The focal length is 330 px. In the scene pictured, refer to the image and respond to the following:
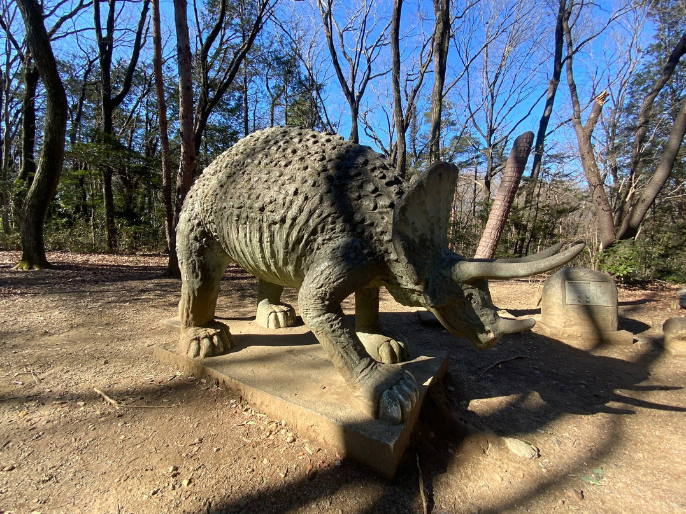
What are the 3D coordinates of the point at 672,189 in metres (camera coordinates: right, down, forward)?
(10.51, -2.15, 10.67)

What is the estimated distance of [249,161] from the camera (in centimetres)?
228

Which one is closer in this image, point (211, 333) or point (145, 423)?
point (145, 423)

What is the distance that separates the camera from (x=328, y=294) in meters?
1.88

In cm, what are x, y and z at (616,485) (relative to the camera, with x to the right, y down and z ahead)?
(151, 127, 185)

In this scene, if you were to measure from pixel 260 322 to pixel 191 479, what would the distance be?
6.00 ft

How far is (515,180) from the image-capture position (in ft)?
13.9

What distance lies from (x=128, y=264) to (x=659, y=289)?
1297 cm

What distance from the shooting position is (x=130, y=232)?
11.3 m

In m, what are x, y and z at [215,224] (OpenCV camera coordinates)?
(-0.90, -0.23, 2.34)

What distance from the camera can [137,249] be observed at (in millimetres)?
11686

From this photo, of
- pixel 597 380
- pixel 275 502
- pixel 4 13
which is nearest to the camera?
pixel 275 502

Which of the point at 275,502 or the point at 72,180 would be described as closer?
the point at 275,502

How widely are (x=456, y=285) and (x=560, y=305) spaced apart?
12.4 feet

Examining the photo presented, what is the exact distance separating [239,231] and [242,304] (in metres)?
3.37

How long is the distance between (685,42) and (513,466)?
38.5 feet

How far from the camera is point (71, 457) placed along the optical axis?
5.79ft

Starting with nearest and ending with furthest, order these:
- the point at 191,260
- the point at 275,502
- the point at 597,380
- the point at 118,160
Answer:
the point at 275,502 → the point at 191,260 → the point at 597,380 → the point at 118,160

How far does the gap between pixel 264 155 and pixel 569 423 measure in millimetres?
2901

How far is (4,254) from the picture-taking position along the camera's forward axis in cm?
870

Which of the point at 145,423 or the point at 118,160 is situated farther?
the point at 118,160

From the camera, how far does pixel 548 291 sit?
480 cm

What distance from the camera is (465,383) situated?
292 centimetres
